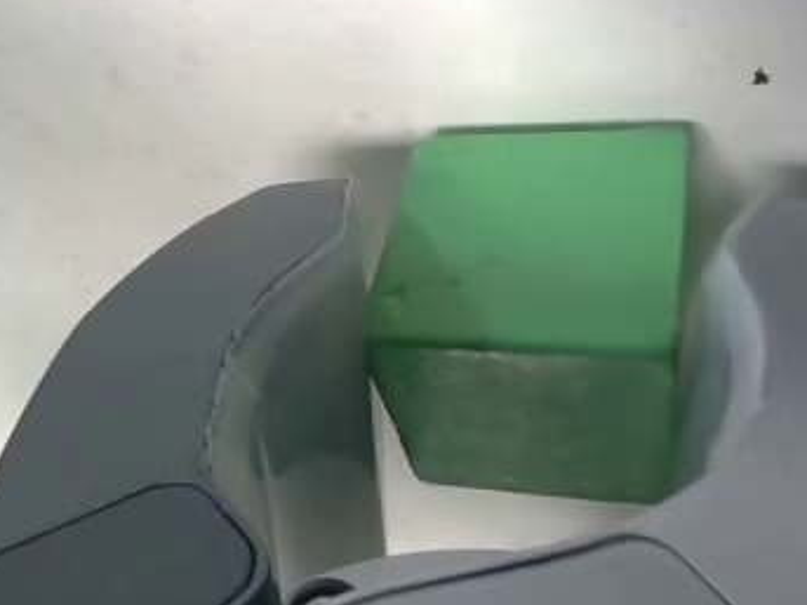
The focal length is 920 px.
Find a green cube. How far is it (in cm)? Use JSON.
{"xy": [528, 326], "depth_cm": 11.4}
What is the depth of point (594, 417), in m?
0.12
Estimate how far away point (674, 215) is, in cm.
11.9
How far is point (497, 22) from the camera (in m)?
0.13
